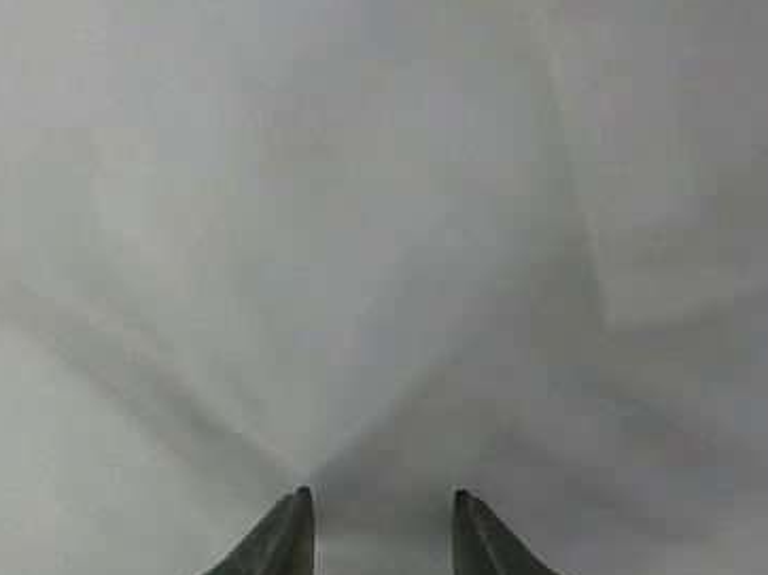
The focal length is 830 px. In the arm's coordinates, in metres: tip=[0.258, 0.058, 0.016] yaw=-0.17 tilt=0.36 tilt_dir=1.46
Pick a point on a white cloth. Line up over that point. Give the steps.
White cloth: at (637, 217)
Where the gripper would land: (381, 490)
Error right in the picture ≈ 0.041 m
Error up in the picture ≈ 0.054 m
Picture right, in the arm's axes = (cos(yaw), sin(yaw)) = (cos(-0.17), sin(-0.17)) = (0.986, -0.169)
Picture up, in the arm's axes = (-sin(yaw), cos(yaw)) = (0.169, 0.986)
Move = error right × picture right + error up × picture up = 0.041 × (0.986, -0.169) + 0.054 × (0.169, 0.986) = (0.050, 0.046) m
New position = tip + move = (0.258, 0.058) + (0.050, 0.046) = (0.308, 0.104) m
Distance to move = √(0.050² + 0.046²) = 0.068 m
Already lined up (within 0.02 m)? 0.068 ≥ 0.02, so no
